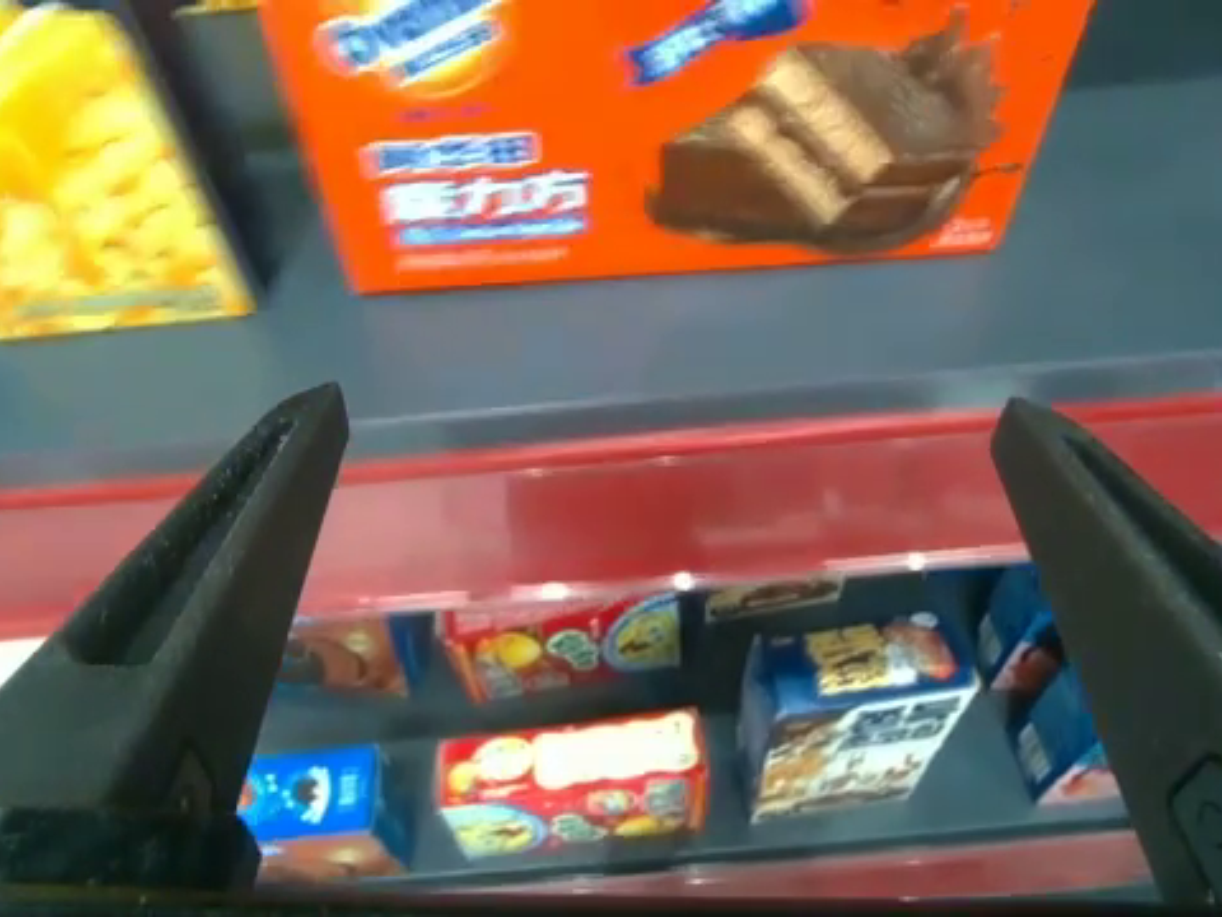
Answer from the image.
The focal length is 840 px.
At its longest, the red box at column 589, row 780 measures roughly 141 millimetres.
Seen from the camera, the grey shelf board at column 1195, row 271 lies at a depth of 215 millimetres.
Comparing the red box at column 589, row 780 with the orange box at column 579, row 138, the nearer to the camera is the orange box.
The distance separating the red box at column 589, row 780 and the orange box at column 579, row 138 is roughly 336 millimetres.
